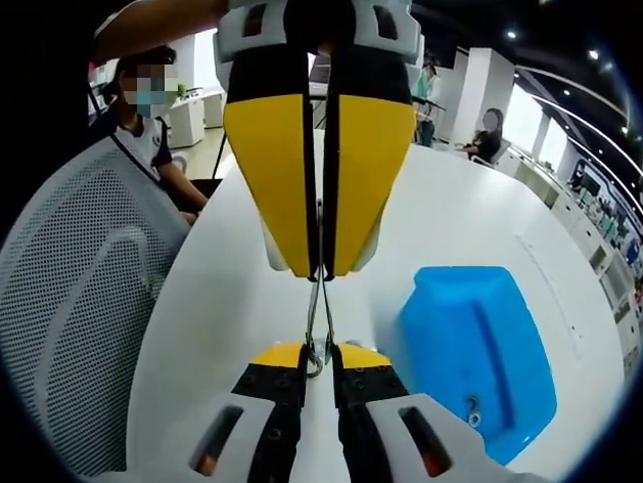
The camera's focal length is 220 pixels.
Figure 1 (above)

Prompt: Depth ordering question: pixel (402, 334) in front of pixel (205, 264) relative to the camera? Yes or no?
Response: Yes

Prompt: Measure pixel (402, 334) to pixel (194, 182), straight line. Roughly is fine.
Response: roughly 86 centimeters

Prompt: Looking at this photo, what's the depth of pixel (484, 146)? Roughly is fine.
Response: The camera is 153 centimeters from pixel (484, 146).

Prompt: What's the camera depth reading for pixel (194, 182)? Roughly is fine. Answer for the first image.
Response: About 72 centimeters.

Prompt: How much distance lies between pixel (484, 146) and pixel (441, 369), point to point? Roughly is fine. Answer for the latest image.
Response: Roughly 232 centimeters.

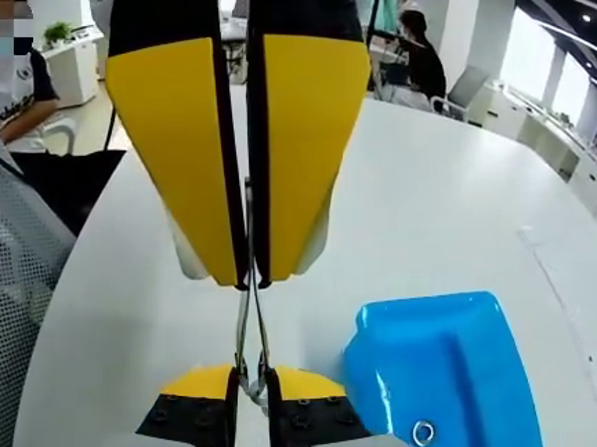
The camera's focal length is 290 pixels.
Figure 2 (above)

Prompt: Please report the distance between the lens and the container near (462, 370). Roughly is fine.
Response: 19 centimeters.

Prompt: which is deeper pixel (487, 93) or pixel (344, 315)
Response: Pixel (487, 93) is further.

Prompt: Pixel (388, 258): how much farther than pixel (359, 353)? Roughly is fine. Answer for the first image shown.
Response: Looks like 14 centimeters.

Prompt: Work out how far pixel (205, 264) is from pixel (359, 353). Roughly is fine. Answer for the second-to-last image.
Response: Just about 18 centimeters.

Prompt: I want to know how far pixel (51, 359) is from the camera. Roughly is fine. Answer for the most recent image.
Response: Close to 13 centimeters.

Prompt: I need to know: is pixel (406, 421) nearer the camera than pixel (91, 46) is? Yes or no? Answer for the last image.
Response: Yes

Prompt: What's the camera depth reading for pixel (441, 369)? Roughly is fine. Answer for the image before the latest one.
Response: Close to 10 centimeters.

